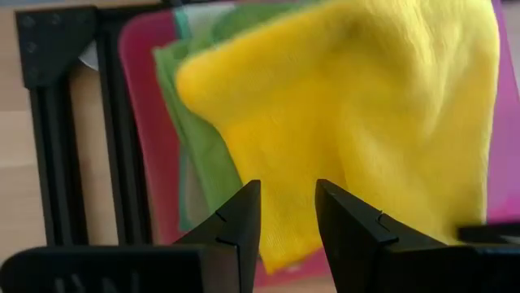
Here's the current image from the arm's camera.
Determine if the end effector, advanced 0.02 m along its pointing direction, would still be short of the yellow towel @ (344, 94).
=> Yes.
Based on this wrist cam shot, is the yellow towel left of where the TCP is now?
=> No.
In the wrist-mounted camera's frame, is an up or a down shift needed to point at the yellow towel?
=> Up.
